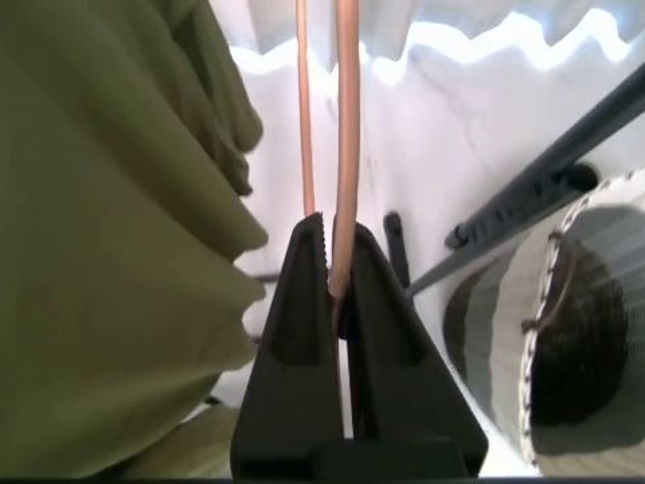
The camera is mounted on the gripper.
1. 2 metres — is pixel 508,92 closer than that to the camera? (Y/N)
Y
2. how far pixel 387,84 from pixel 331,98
0.159 metres
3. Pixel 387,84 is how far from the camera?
1.159 metres
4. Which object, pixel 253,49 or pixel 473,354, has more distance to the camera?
pixel 253,49
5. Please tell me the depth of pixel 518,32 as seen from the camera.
1.169 metres
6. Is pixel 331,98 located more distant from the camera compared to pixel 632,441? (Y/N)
Y
